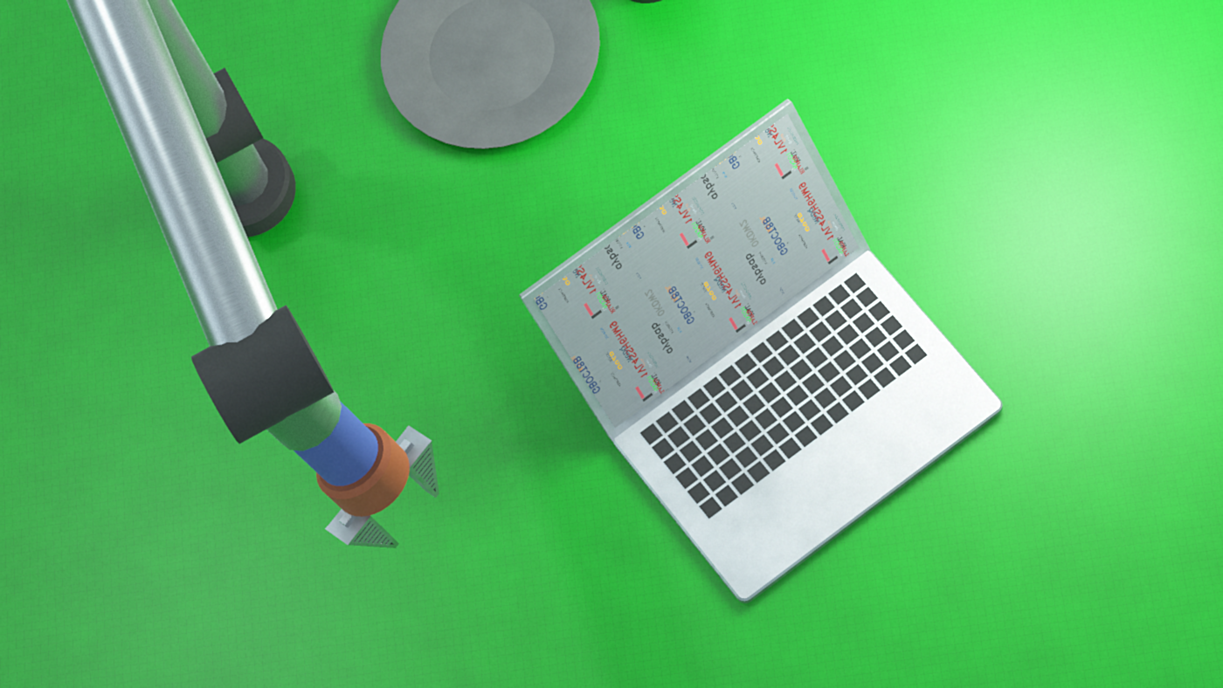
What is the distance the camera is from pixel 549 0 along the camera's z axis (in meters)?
3.005

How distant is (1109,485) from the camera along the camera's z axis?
2.748 meters

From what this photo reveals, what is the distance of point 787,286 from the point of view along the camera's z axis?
2.831 m

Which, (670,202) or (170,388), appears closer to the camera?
(670,202)

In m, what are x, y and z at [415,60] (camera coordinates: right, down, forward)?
(-0.200, -0.290, 3.001)

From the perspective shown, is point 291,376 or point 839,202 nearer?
point 291,376

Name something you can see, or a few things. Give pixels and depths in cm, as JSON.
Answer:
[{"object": "plate", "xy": [488, 65], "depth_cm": 299.3}]

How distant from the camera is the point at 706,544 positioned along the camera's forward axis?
2.767m

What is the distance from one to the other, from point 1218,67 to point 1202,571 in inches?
20.39

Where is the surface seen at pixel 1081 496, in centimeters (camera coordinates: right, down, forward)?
(44.0, 14.3, 274.8)

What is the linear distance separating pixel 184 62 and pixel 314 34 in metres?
0.378

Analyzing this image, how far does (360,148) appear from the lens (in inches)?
117.41

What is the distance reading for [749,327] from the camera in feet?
9.289

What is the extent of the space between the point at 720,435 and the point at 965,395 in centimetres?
23.6

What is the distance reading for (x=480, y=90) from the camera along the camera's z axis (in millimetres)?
2984

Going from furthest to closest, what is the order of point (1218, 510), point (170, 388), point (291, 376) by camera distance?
point (170, 388) > point (1218, 510) > point (291, 376)

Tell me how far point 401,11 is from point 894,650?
84.1 centimetres

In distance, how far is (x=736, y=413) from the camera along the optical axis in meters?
2.810
